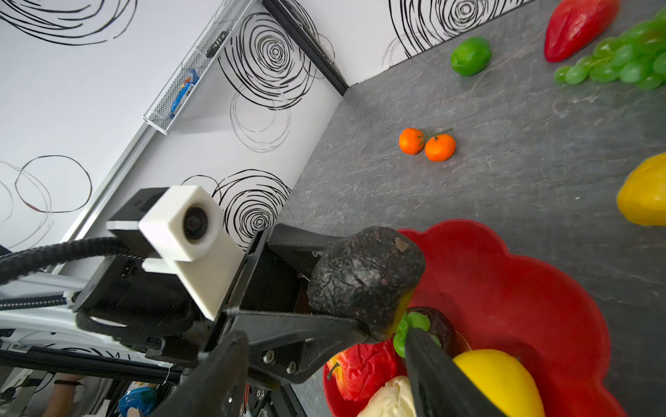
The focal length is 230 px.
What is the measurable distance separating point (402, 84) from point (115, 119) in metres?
0.692

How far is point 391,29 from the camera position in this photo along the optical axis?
61.5cm

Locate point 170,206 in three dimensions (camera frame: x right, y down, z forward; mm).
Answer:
(-81, 0, 122)

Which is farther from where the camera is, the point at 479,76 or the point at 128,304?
the point at 479,76

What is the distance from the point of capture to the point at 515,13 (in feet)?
1.331

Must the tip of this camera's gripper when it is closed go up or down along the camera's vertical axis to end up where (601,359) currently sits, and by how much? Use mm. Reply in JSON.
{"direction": "down", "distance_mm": 37}

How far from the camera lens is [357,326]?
4.77 inches

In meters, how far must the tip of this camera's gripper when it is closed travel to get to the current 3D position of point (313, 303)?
0.041

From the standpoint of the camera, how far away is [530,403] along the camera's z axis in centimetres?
15.3

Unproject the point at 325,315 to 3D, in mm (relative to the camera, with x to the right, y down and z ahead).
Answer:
(0, 56, 128)

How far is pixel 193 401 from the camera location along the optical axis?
0.060m

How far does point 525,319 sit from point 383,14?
681 mm

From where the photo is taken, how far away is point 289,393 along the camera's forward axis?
0.370 meters

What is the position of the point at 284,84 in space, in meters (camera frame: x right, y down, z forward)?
(-0.134, -0.376, 0.769)

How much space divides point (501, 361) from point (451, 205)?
0.620 ft

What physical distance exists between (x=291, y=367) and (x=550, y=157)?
33.2cm

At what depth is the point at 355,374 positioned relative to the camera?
22.6 centimetres

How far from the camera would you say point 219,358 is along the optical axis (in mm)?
76

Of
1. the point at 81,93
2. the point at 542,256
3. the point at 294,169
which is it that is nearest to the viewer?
the point at 542,256

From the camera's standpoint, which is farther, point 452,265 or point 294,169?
point 294,169

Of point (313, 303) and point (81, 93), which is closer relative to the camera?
point (313, 303)

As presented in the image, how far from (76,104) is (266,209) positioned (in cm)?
49.6

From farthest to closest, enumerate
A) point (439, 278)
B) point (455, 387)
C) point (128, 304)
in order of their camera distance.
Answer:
point (439, 278)
point (128, 304)
point (455, 387)

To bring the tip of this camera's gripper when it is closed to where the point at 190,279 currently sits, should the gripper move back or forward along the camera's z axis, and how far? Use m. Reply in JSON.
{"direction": "forward", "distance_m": 0.045}

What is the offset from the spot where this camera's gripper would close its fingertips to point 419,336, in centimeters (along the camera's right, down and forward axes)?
(3.5, -0.6, -0.9)

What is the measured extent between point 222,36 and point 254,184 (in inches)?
14.66

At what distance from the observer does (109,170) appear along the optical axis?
0.561 meters
